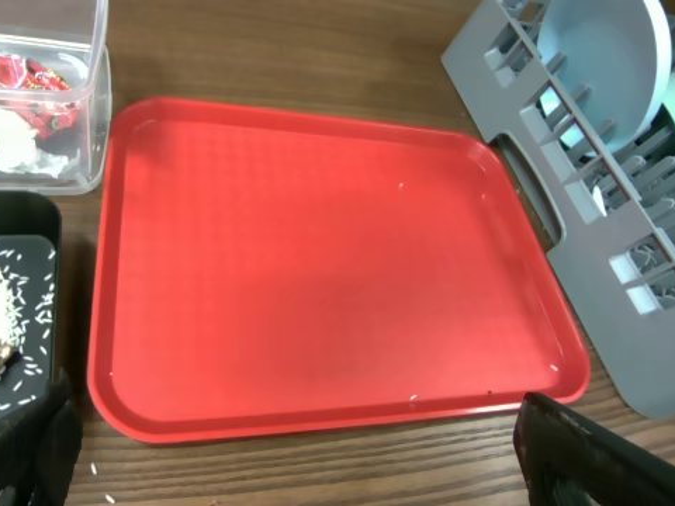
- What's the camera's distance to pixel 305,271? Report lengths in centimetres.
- 37.9 centimetres
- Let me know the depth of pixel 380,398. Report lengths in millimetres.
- 346 millimetres
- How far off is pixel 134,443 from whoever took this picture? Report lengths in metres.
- 0.275 metres
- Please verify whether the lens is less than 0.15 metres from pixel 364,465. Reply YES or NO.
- NO
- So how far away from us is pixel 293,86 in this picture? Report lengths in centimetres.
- 49.7 centimetres
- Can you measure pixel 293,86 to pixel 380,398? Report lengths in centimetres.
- 33.8 centimetres
